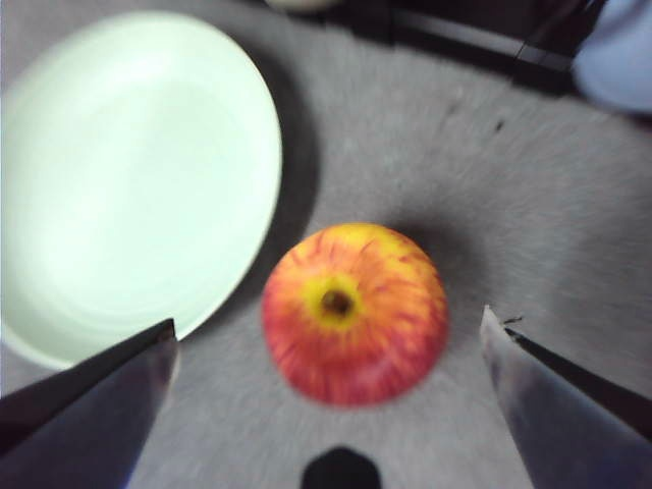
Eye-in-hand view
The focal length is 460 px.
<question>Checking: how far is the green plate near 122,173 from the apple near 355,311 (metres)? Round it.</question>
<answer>0.18</answer>
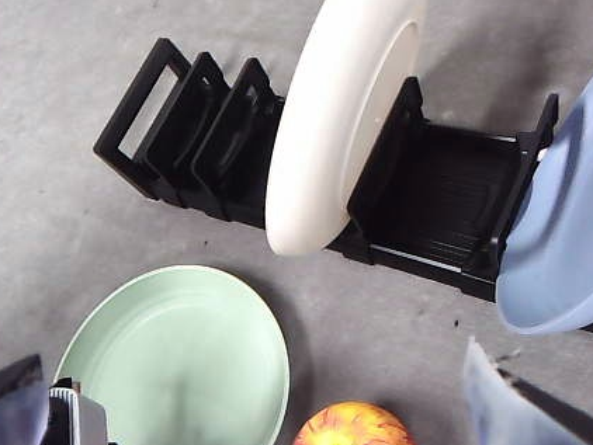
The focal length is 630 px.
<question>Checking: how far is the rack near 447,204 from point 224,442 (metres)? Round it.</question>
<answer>0.23</answer>
